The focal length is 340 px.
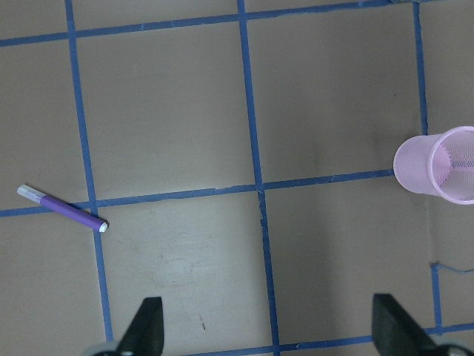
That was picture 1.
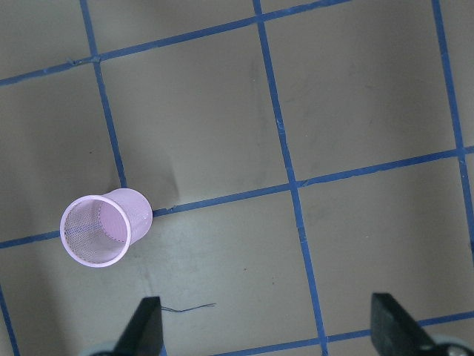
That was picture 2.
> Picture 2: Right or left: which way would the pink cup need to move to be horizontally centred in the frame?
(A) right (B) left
A
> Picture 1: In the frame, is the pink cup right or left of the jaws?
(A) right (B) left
A
